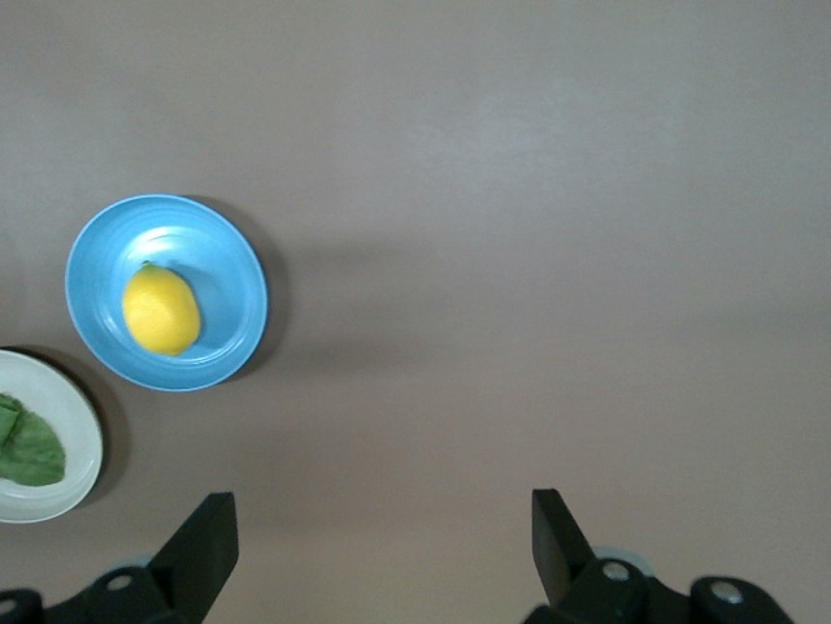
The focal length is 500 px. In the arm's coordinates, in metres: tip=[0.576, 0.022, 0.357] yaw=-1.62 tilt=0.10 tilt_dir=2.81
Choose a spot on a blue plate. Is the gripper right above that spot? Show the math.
Blue plate: at (221, 260)
Where the gripper would land: (414, 297)
Gap right in the picture ≈ -0.193 m
Gap up in the picture ≈ 0.041 m
Picture right, in the arm's axes = (cos(yaw), sin(yaw)) = (cos(-1.62), sin(-1.62)) = (-0.049, -0.999)
Picture up, in the arm's axes = (-sin(yaw), cos(yaw)) = (0.999, -0.049)
Move = gap right × picture right + gap up × picture up = -0.193 × (-0.049, -0.999) + 0.041 × (0.999, -0.049) = (0.050, 0.191) m
Target = tip + move = (0.576, 0.022) + (0.050, 0.191) = (0.626, 0.213) m
Distance to move = √(0.050² + 0.191²) = 0.197 m
Lined up (within 0.02 m)? 0.197 ≥ 0.02, so no
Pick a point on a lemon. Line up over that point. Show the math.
Lemon: at (161, 310)
Where the gripper would land: (414, 297)
Gap right in the picture ≈ -0.230 m
Gap up in the picture ≈ 0.002 m
Picture right, in the arm's axes = (cos(yaw), sin(yaw)) = (cos(-1.62), sin(-1.62)) = (-0.049, -0.999)
Picture up, in the arm's axes = (-sin(yaw), cos(yaw)) = (0.999, -0.049)
Move = gap right × picture right + gap up × picture up = -0.230 × (-0.049, -0.999) + 0.002 × (0.999, -0.049) = (0.013, 0.230) m
Target = tip + move = (0.576, 0.022) + (0.013, 0.230) = (0.589, 0.252) m
Distance to move = √(0.013² + 0.230²) = 0.230 m
Lined up before the move (within 0.02 m)? 0.230 ≥ 0.02, so no
